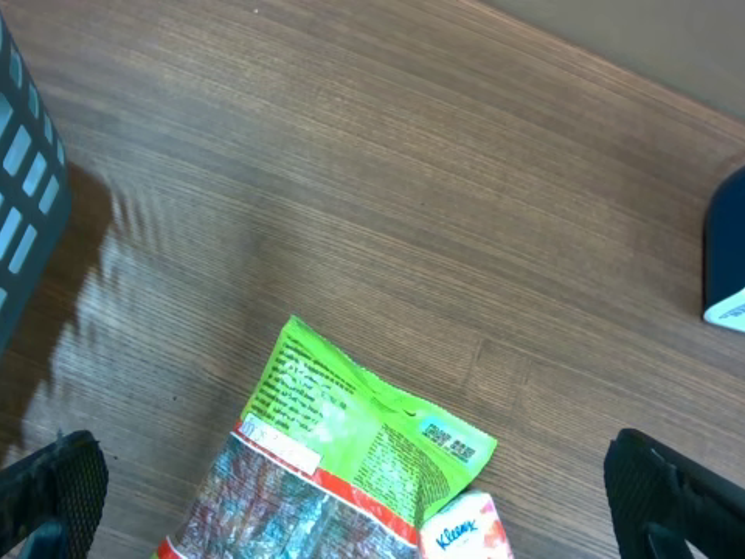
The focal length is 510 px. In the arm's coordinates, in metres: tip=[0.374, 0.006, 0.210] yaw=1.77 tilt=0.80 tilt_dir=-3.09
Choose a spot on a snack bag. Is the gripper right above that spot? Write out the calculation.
Snack bag: pixel (348, 458)
Spot straight below the gripper: (304, 456)
Error right in the picture ≈ 0.023 m
Error up in the picture ≈ -0.001 m
Picture right, in the arm's axes = (cos(yaw), sin(yaw)) = (cos(1.77), sin(1.77)) = (-0.198, 0.980)
Picture up, in the arm's axes = (-sin(yaw), cos(yaw)) = (-0.980, -0.198)
Move = error right × picture right + error up × picture up = 0.023 × (-0.198, 0.980) + (-0.001) × (-0.980, -0.198) = (-0.004, 0.023) m
New position = tip + move = (0.374, 0.006) + (-0.004, 0.023) = (0.370, 0.029) m
Length of the move = √((-0.004)² + 0.023²) = 0.023 m
Lined up (within 0.02 m)? 0.023 ≥ 0.02, so no
